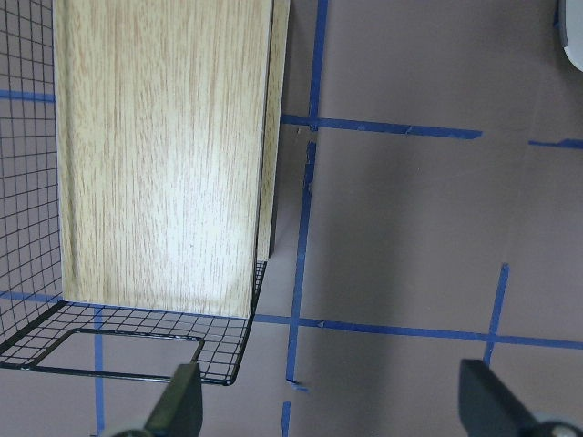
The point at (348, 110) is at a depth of 17.9 inches.
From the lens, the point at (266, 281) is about 19.7 inches away.
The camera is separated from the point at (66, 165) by 13.3 inches.
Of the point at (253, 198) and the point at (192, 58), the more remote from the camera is the point at (253, 198).
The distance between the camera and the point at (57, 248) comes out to 19.3 inches.
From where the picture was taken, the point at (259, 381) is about 20.9 inches away.
